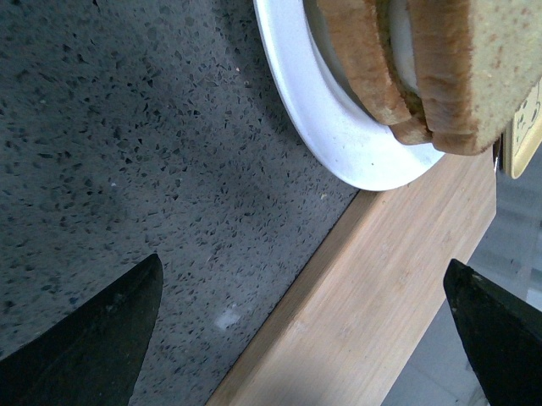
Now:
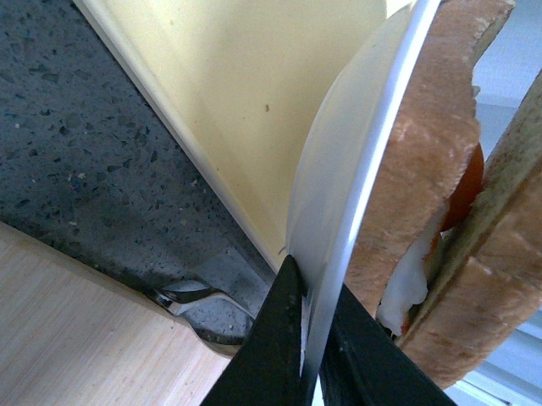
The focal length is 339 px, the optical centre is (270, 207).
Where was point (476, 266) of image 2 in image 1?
out of view
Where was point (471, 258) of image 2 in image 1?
out of view
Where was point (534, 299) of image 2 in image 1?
out of view
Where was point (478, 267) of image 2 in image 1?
out of view
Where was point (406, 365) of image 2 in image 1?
on the gripper
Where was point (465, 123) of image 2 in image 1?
out of view
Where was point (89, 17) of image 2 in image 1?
out of view
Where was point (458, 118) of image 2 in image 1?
out of view
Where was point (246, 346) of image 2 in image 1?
on the gripper
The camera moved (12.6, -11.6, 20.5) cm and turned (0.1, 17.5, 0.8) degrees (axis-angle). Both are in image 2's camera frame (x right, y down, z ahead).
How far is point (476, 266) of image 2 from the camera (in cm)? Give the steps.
Same point in image 1: out of view, so can't triangulate
Depth ≈ 8.2 cm
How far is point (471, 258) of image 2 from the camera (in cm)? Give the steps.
Same point in image 1: out of view, so can't triangulate
Depth ≈ 8.3 cm
